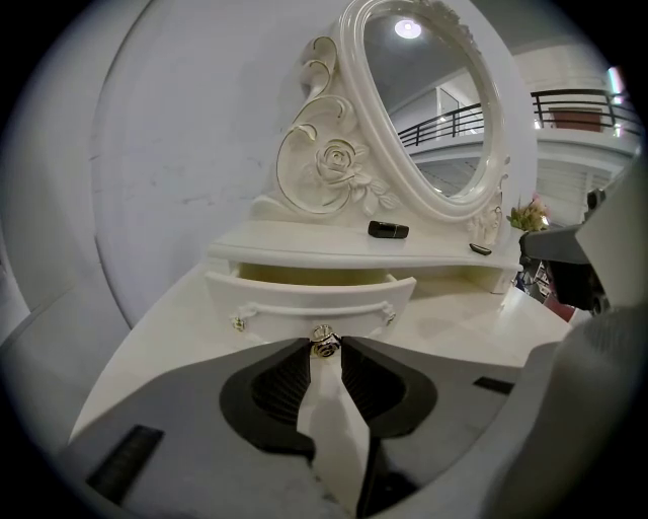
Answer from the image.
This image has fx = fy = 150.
Prompt: Is the spot at pixel x=436, y=298 less than 40 centimetres away from where the picture was taken? Reply YES or NO.
Response: YES.

Prompt: Does the small metal drawer knob at x=325, y=343 fall at a range of less than 4.6 centimetres from the camera? Reply YES or NO.
Response: NO.

Prompt: How far is the spot at pixel x=375, y=316 from where the picture was taken? Use cm.
Response: 11.8

Prompt: Taking the spot at pixel x=334, y=307 as the reference, how far behind it is the spot at pixel x=206, y=315 in depth? Use cm.
Response: 4.3

Prompt: Please estimate how far the small metal drawer knob at x=325, y=343 lies from the spot at pixel x=228, y=260. Use cm.
Response: 9.8

Prompt: Find the distance between the spot at pixel x=298, y=126 and the camera. Use cm.
Response: 17.6

